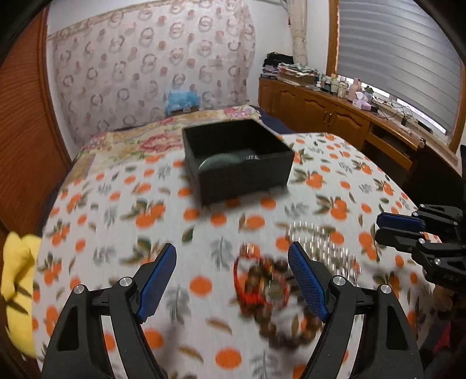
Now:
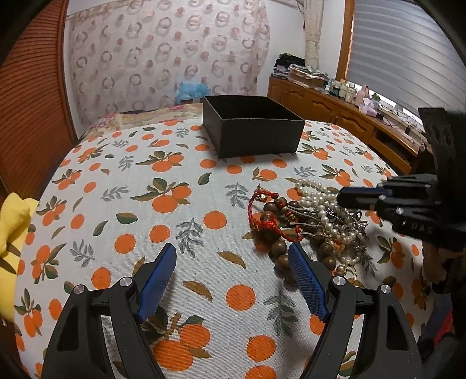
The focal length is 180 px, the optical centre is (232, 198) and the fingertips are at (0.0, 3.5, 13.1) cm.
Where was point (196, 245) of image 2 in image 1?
[184, 311]
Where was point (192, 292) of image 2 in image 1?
[186, 354]
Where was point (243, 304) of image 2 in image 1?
[231, 363]
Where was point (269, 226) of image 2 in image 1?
[252, 301]
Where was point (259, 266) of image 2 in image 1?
[245, 330]
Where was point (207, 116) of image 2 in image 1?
[188, 151]
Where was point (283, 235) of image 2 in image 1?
[268, 302]
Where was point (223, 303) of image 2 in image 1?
[213, 363]
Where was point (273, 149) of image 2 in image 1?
[260, 186]
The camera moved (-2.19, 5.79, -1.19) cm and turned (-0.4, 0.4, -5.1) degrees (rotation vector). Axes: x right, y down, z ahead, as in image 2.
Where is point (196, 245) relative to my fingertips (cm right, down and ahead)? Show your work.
Same point in image 1: (184, 311)
Lens distortion: too large to triangulate
Depth ≈ 14.5 cm
Right of the camera ≈ -3.1 cm
Down from the camera ≈ 3.9 cm
From the fingertips = (right, down, depth) − fingertips = (-3.1, 3.9, 14.5) − (0.0, 3.5, 13.1) = (-3.1, 0.4, 1.4) cm
Would closing now pinch that exact spot? maybe
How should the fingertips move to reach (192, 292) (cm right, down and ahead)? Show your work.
Same point in image 1: (186, 354)
Lens distortion: too large to triangulate
Depth ≈ 11.6 cm
Right of the camera ≈ -2.9 cm
Down from the camera ≈ 6.8 cm
From the fingertips = (right, down, depth) − fingertips = (-2.9, 6.8, 11.6) − (0.0, 3.5, 13.1) = (-2.9, 3.3, -1.5) cm
Would closing now pinch that exact spot? no
